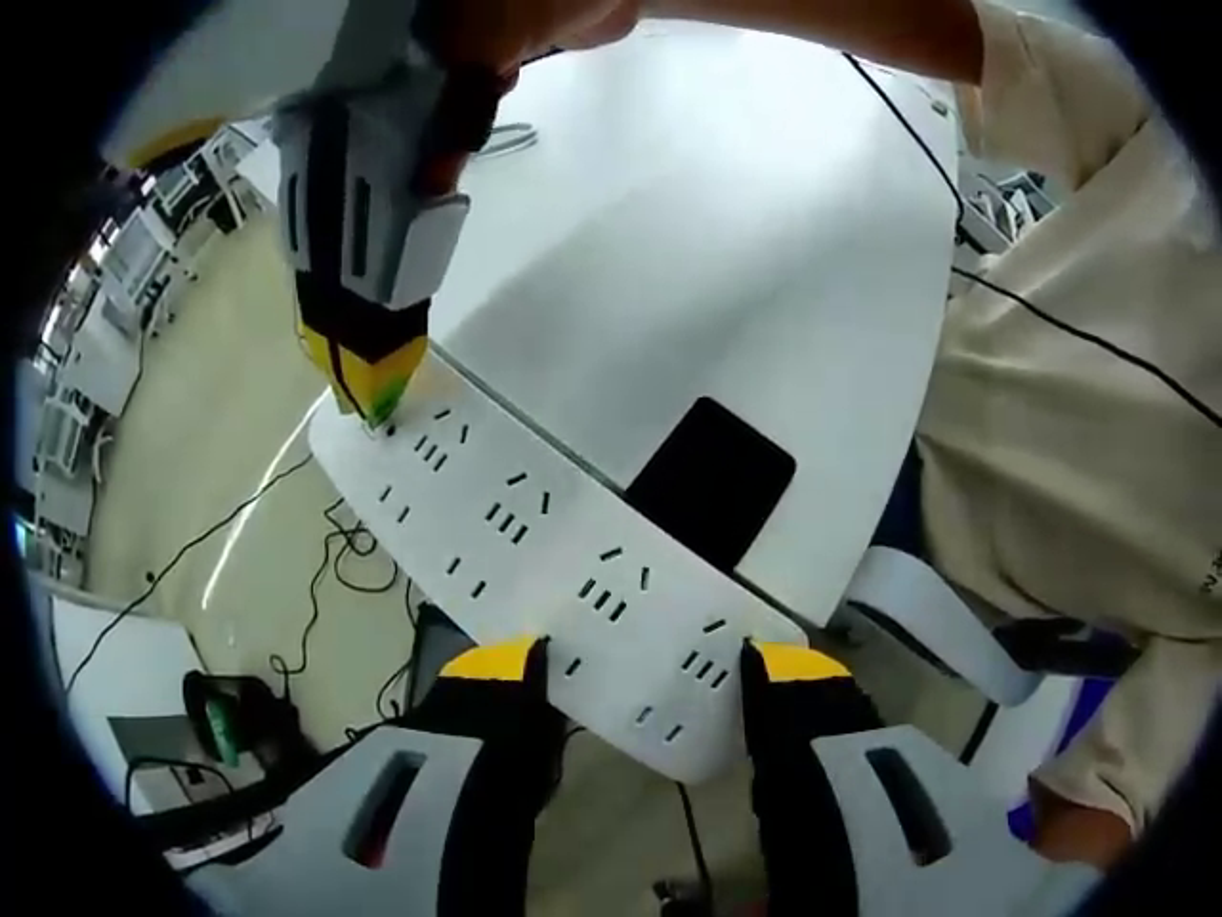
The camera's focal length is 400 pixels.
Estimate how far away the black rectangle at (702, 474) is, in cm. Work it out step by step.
Actual size ≈ 5.0 cm
Edge pixels: (662, 445), (766, 520)
Size in the image = √((766 - 662)² + (520 - 445)²) = 128 px
Distance = focal length × actual size / size in the image = 400 × 5.0 / 128 = 15.6 cm
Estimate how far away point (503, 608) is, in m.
0.125
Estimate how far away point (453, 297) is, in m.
0.177
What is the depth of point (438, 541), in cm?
13.0
